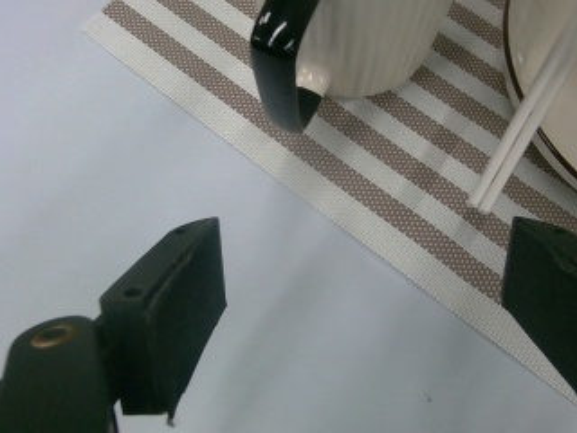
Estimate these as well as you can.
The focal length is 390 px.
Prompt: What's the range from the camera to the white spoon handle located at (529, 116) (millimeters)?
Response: The white spoon handle located at (529, 116) has a depth from the camera of 146 mm.

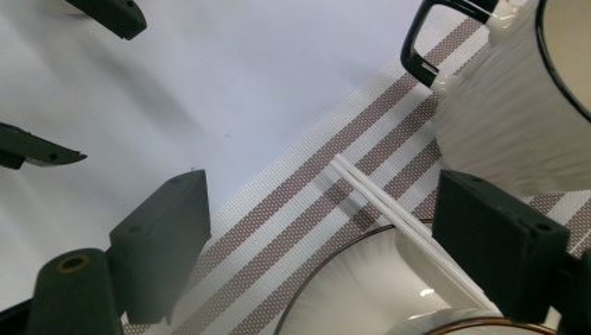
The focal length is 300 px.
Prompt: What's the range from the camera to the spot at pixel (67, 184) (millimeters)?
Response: The spot at pixel (67, 184) has a depth from the camera of 200 mm.

